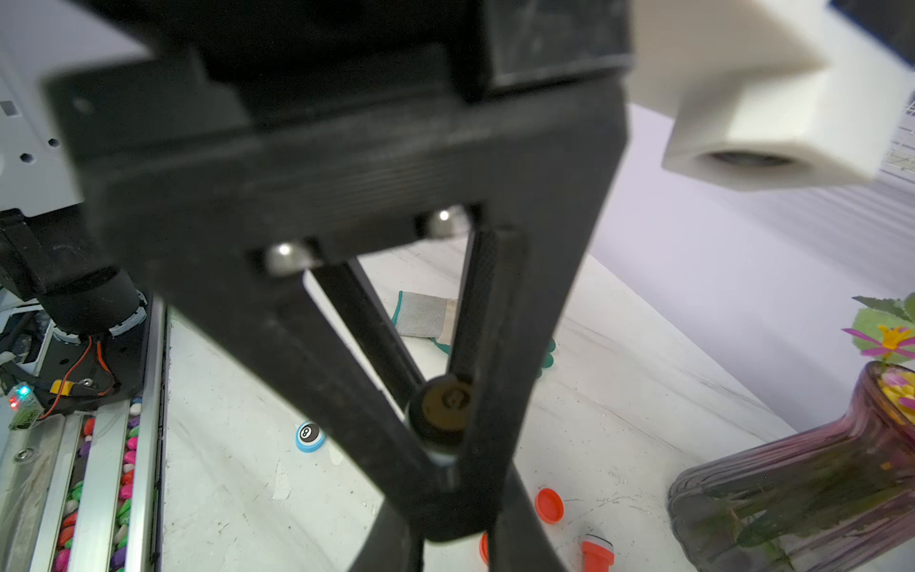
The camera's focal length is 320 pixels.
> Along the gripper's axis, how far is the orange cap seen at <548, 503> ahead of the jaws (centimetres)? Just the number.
12.6
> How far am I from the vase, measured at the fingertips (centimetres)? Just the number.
31.6
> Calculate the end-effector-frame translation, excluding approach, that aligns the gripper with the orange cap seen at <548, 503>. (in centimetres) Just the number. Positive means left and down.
(-9.2, 23.4)
